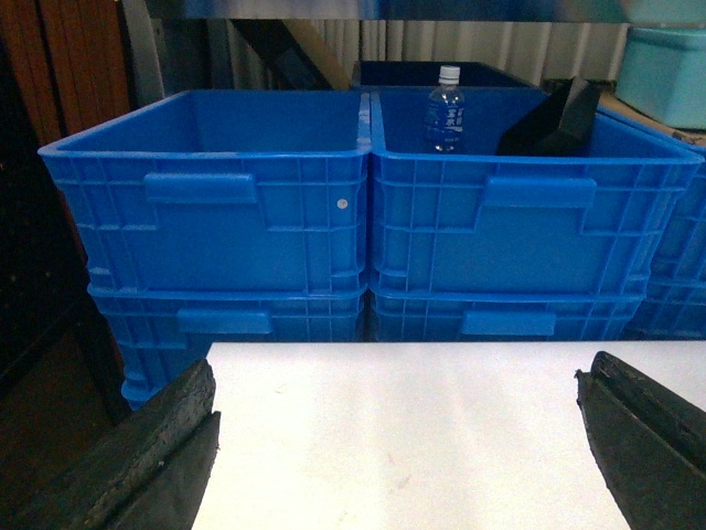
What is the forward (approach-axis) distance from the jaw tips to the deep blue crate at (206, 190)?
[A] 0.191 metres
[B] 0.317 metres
[B] 0.317 metres
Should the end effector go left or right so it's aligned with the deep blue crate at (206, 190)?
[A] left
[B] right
[A] left
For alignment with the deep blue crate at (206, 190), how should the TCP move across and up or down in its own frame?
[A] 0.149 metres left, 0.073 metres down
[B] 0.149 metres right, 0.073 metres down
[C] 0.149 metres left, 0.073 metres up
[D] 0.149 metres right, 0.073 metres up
[A] 0.149 metres left, 0.073 metres down
